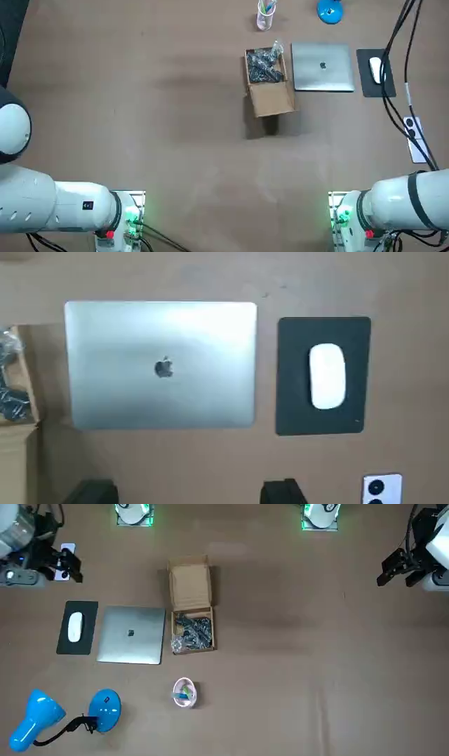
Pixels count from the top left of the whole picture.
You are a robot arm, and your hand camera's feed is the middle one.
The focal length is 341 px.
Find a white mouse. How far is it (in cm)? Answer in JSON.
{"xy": [326, 374], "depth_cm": 56.6}
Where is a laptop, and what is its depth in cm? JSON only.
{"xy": [161, 365], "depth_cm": 56.6}
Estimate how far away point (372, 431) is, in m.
0.618
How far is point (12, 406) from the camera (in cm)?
53.2
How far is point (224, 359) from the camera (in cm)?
57.1
